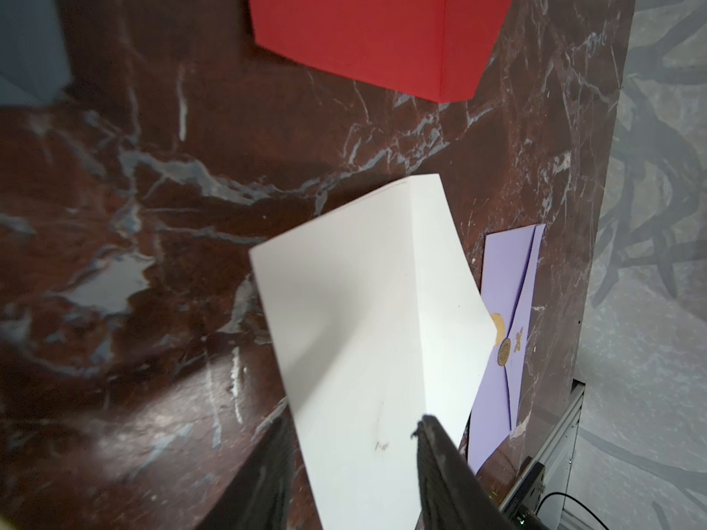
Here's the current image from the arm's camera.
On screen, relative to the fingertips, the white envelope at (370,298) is higher.
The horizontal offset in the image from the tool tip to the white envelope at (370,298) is 0.8 cm to the right.
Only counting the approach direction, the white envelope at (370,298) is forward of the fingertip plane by 7.0 cm.
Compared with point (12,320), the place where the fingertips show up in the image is lower.
